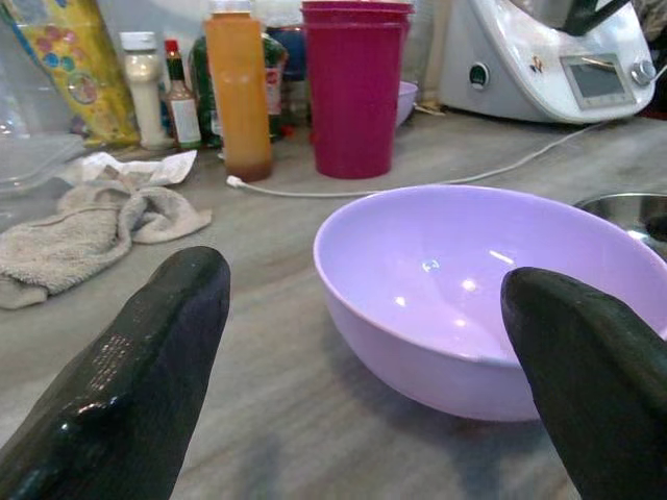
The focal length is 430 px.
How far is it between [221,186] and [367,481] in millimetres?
330

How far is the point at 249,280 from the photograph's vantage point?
10.86 inches

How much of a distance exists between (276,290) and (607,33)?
67.7 cm

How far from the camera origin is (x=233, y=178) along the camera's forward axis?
42.3cm

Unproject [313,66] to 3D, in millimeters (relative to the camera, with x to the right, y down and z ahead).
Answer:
(-23, -178, 408)

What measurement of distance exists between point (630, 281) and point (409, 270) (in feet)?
0.345

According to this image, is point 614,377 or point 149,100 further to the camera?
point 149,100

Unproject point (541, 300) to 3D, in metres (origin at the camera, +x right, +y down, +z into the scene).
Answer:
(0.042, 0.010, 0.086)

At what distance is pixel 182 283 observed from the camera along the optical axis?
7.9 cm

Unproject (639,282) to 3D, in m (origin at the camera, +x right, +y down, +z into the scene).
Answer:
(0.125, 0.013, 0.174)

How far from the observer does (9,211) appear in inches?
12.07

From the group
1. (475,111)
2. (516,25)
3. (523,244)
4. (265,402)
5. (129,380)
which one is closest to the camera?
(129,380)

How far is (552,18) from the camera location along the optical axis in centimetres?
60.6

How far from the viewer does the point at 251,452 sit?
168 mm

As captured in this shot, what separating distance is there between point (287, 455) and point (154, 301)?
0.395 feet

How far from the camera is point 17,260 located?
262 mm

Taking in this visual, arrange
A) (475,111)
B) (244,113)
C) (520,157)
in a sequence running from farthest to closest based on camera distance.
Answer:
1. (475,111)
2. (520,157)
3. (244,113)

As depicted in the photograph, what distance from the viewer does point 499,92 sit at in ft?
2.026

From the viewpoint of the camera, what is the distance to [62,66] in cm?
46.3

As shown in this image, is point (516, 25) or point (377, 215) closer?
point (377, 215)

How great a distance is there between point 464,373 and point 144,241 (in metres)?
0.270

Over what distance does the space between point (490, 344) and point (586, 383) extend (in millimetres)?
150

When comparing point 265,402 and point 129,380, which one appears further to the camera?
point 265,402
